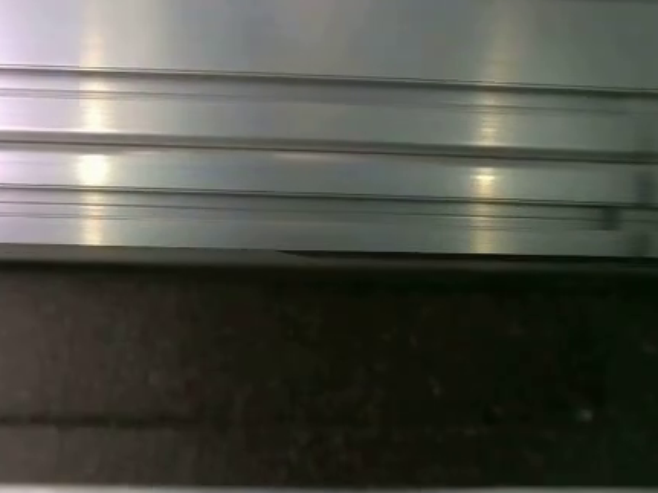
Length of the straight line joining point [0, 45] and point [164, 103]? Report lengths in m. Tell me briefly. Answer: Point [0, 45] and point [164, 103] are 0.061 metres apart.
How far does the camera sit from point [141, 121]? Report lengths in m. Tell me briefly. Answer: Point [141, 121] is at a depth of 0.227 metres.
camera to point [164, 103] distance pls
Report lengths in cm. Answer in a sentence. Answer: The estimated depth of point [164, 103] from the camera is 22.4 centimetres.
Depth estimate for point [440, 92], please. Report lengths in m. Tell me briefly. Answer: Point [440, 92] has a depth from the camera of 0.229 metres.
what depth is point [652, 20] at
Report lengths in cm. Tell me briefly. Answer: Point [652, 20] appears at a camera distance of 22.2 centimetres.
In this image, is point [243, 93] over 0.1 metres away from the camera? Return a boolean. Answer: True
